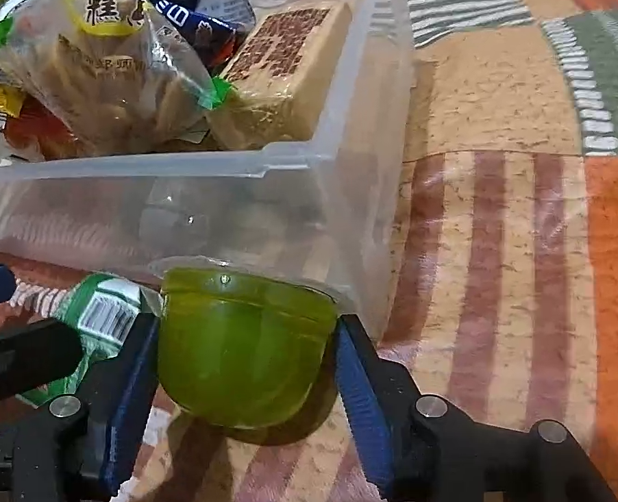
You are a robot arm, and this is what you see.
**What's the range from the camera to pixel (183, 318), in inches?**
approx. 4.1 in

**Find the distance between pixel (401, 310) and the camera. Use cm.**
approx. 13.8 cm

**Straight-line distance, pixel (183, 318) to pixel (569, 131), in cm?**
approx. 15.5 cm

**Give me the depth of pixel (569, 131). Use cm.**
approx. 14.0 cm

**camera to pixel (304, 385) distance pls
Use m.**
approx. 0.107 m

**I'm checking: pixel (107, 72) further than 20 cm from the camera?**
no

